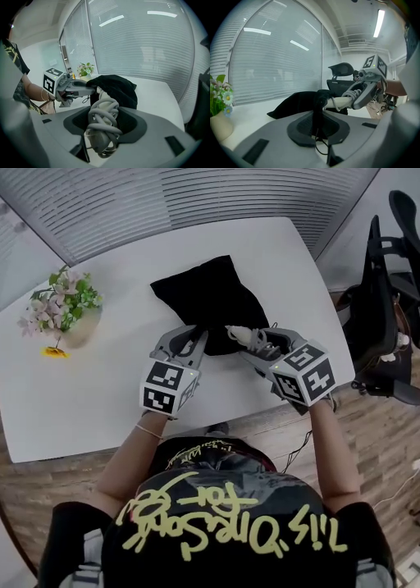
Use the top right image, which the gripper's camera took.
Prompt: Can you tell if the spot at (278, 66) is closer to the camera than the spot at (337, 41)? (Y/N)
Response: Y

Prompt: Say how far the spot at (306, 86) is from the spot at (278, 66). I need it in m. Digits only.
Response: 0.383

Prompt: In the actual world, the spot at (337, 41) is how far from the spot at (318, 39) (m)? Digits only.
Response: 2.018

